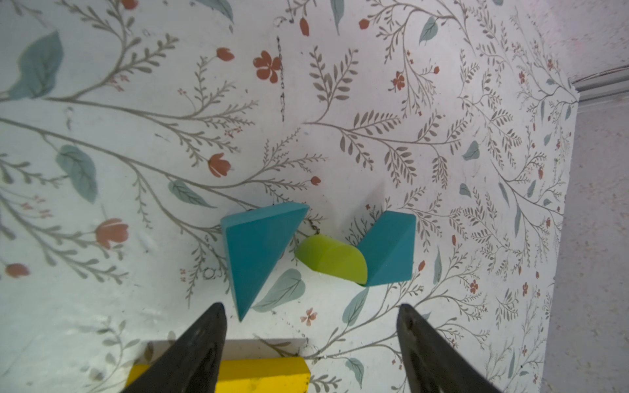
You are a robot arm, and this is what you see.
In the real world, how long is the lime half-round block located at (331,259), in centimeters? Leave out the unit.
4.2
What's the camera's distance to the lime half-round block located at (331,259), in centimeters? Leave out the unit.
11.6
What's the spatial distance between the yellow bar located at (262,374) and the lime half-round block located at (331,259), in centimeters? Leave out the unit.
6.9
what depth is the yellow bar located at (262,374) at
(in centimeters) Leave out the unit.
11.8
